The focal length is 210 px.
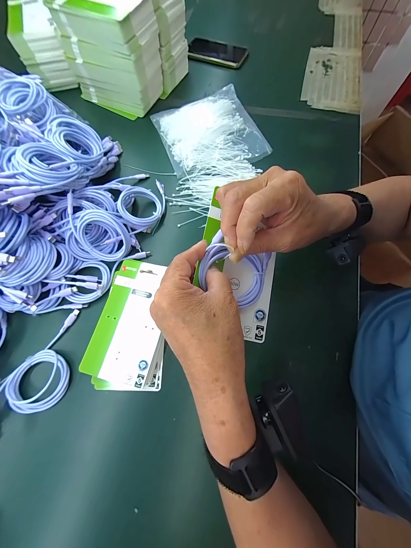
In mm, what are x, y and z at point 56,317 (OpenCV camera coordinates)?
(-259, 75, 361)

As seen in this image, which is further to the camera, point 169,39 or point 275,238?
point 169,39

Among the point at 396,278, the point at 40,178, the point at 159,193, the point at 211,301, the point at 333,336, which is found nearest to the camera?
the point at 211,301

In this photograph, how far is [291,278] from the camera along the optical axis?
0.372m

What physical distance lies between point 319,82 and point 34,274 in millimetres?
733

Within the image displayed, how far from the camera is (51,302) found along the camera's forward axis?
334mm

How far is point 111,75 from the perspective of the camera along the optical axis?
440 mm

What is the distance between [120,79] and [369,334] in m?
0.657

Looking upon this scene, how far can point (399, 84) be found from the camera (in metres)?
1.161

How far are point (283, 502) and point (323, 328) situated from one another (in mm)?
241

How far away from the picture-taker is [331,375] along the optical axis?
315mm

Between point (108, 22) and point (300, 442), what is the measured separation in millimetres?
714

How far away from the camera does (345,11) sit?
1.890 feet

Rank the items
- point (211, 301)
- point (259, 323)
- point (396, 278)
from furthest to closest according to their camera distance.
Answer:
point (396, 278)
point (259, 323)
point (211, 301)

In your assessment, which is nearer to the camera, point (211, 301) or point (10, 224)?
point (211, 301)

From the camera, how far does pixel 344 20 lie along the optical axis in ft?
1.864

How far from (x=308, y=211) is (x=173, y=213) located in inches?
10.42

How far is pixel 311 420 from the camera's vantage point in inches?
11.17

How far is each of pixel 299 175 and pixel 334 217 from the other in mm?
83

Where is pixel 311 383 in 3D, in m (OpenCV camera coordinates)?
(0.160, 0.165, 0.314)

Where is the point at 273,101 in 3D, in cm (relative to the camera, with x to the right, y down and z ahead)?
(22.9, -58.2, 69.9)

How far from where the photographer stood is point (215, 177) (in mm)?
415

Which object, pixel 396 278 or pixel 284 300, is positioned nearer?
pixel 284 300
